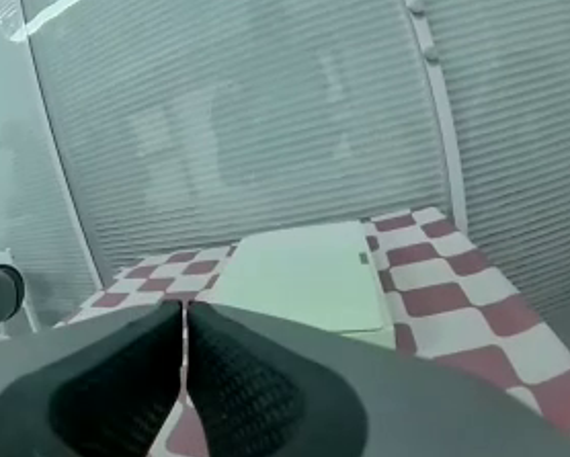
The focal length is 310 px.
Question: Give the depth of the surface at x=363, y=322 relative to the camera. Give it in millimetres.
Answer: 365 mm

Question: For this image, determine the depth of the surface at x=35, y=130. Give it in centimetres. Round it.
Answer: 78 cm

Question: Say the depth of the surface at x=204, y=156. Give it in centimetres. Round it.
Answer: 78 cm

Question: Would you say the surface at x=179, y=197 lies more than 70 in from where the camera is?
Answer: no

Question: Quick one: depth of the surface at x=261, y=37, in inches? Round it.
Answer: 26 in

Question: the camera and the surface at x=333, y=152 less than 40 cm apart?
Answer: no

